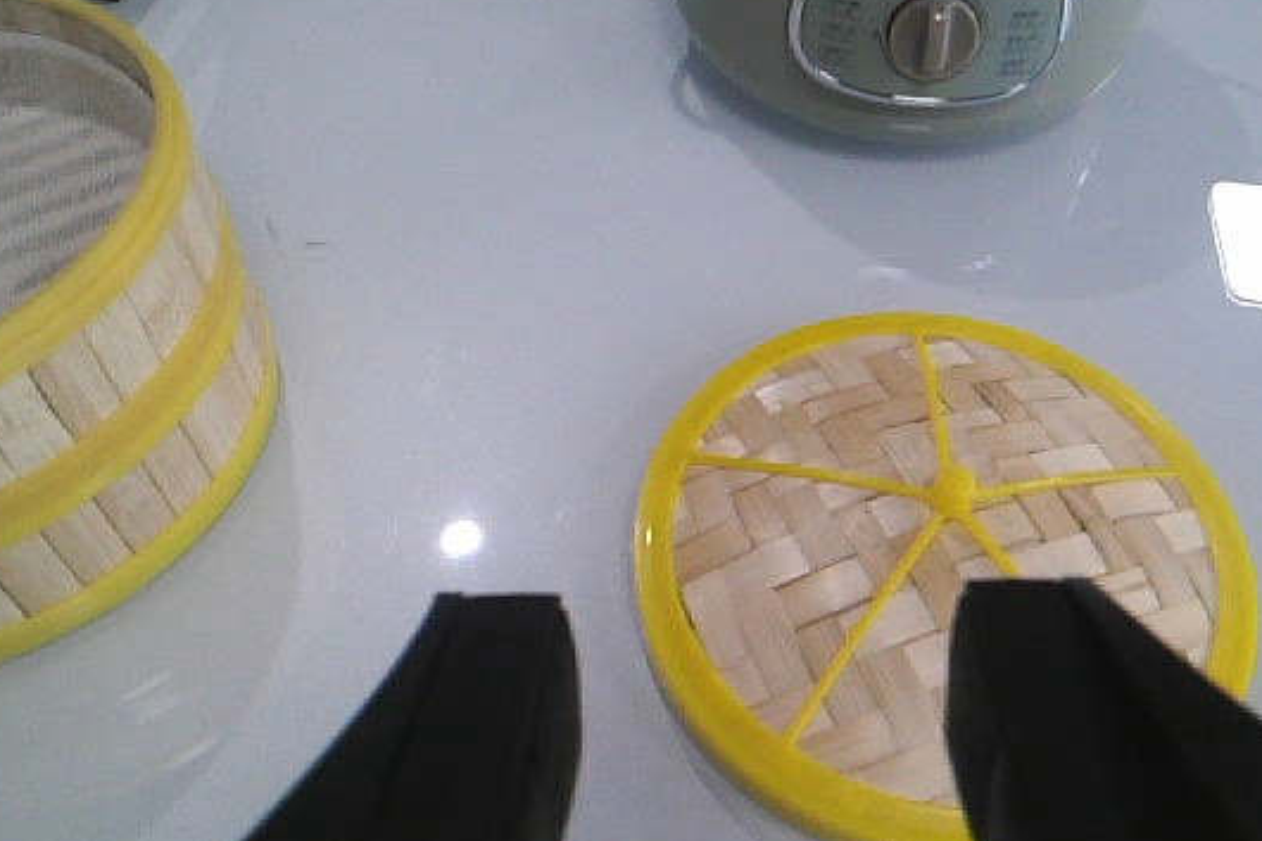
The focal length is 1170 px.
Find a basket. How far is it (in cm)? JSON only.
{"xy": [129, 345], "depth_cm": 36.1}
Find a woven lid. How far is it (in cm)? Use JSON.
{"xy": [878, 464], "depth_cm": 41.8}
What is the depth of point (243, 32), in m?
0.614
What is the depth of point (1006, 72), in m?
0.517
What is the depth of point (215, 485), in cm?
41.9
